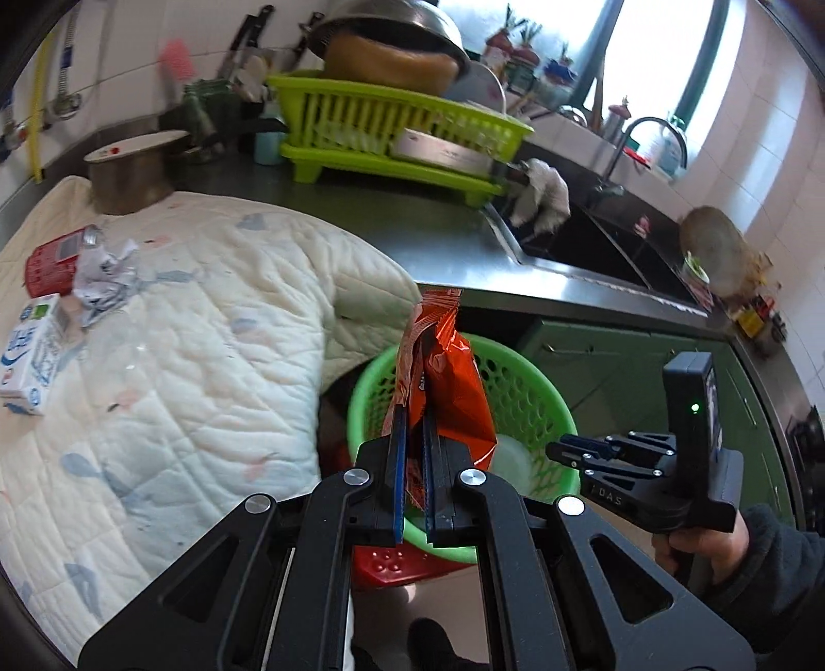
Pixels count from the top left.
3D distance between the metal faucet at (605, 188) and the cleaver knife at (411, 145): 64 centimeters.
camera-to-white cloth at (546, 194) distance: 45 centimeters.
